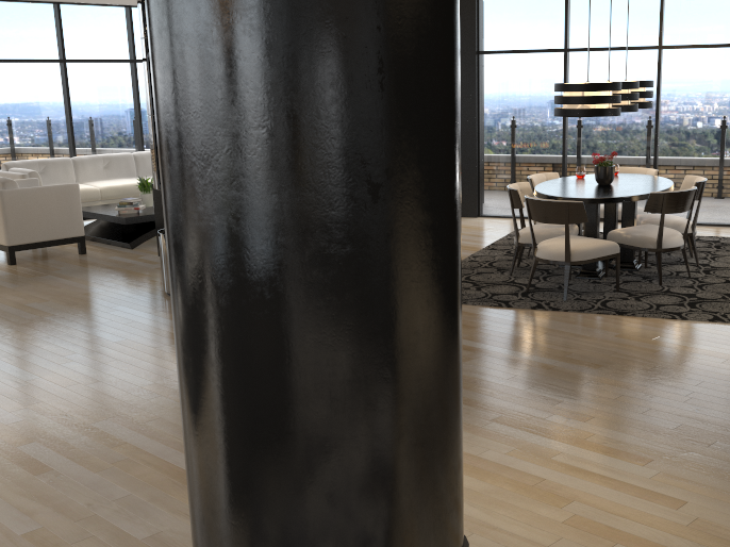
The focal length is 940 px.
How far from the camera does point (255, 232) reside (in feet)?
8.56

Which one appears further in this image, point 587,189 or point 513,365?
point 587,189

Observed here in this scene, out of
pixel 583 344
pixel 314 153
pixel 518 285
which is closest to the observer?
pixel 314 153

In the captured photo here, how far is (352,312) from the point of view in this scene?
8.67ft

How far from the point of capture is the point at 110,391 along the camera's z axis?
5558 mm

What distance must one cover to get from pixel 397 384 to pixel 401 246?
1.33ft

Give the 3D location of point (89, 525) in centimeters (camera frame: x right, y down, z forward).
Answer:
(-111, 102, 385)

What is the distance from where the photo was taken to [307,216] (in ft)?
8.47

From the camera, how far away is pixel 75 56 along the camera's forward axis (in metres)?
12.4

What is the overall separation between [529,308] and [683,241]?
1736 millimetres

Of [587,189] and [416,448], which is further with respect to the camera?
[587,189]

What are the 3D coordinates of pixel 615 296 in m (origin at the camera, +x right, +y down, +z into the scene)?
(2.01, 0.18, 7.41)

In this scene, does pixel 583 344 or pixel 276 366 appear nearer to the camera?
pixel 276 366

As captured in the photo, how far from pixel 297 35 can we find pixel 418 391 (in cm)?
105

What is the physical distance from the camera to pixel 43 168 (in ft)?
39.2

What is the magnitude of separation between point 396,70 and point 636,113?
358 inches

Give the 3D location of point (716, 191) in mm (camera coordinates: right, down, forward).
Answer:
(4093, -963, 10754)

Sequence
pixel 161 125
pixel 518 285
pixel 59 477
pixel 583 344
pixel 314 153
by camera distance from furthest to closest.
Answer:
pixel 518 285
pixel 583 344
pixel 59 477
pixel 161 125
pixel 314 153

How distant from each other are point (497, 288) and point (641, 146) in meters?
4.21

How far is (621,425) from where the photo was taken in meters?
4.69

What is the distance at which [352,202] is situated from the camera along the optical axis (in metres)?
2.58

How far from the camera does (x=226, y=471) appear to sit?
281 centimetres

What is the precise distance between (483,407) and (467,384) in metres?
0.39
